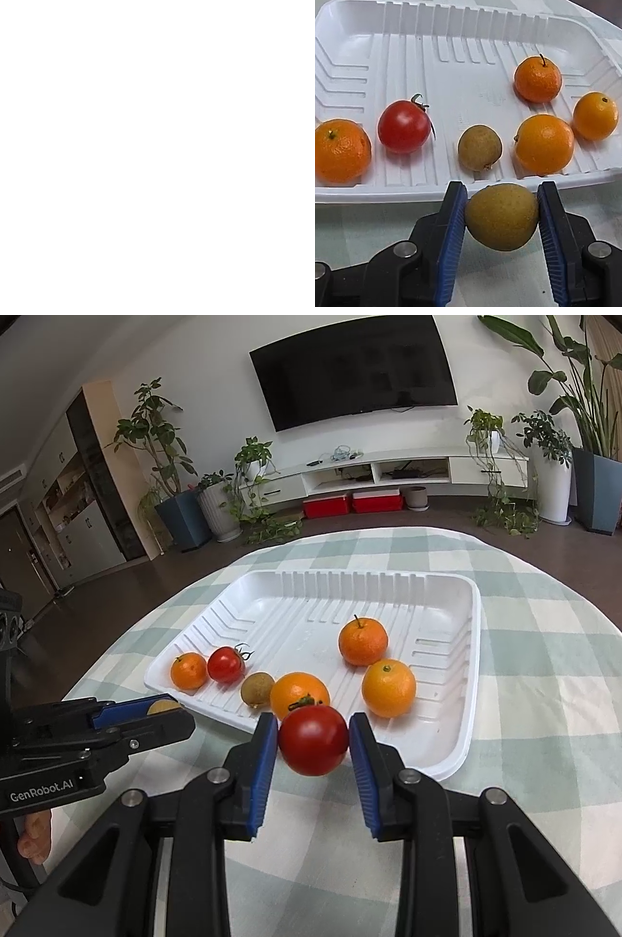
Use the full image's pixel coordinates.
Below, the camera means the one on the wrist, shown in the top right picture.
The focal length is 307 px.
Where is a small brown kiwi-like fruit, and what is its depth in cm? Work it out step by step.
Position in the image: (478, 147)
Edge pixels: (480, 124), (480, 172)
Apparent size = 172 − 124 = 48 px
Actual size ≈ 3.1 cm
Depth = focal length × actual size / apparent size = 307 × 3.1 / 48 = 19.8 cm
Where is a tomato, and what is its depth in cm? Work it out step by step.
Position in the image: (404, 125)
Edge pixels: (396, 101), (414, 151)
Apparent size = √((414 − 396)² + (151 − 101)²) = 53 px
Actual size ≈ 3.3 cm
Depth = focal length × actual size / apparent size = 307 × 3.3 / 53 = 19.1 cm
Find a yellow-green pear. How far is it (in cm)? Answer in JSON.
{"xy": [502, 216], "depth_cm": 10.6}
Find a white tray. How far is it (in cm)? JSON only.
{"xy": [351, 34], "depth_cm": 26.8}
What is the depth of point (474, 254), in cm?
16.6
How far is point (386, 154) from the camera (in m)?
0.19
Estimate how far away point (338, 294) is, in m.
0.06
